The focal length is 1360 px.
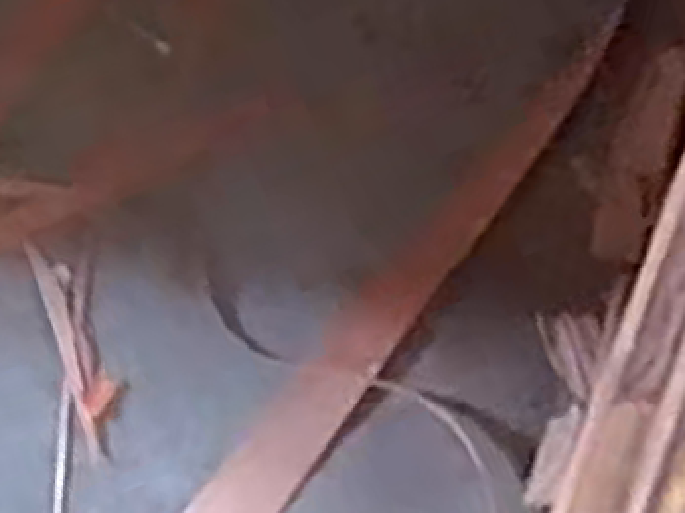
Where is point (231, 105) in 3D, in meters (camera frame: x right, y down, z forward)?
(-0.104, -0.142, 1.265)

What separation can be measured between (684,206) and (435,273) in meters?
0.527

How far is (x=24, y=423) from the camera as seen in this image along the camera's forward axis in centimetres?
122.4

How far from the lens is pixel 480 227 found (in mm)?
1346

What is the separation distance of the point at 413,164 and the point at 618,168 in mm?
209

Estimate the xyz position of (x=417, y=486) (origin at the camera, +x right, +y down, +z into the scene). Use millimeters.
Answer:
(66, 209, 1266)

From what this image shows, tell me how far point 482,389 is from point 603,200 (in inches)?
9.18

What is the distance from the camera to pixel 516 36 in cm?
138.4

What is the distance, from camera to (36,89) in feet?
4.172

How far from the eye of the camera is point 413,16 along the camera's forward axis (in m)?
1.356

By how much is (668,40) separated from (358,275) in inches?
15.95

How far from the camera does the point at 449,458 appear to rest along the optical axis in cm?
126.9

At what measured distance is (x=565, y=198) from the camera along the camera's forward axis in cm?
137.7

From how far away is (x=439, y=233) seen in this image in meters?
1.330

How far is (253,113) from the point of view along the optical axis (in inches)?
50.08

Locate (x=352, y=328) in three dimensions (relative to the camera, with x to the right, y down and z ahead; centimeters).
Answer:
(0.7, 6.7, 127.9)
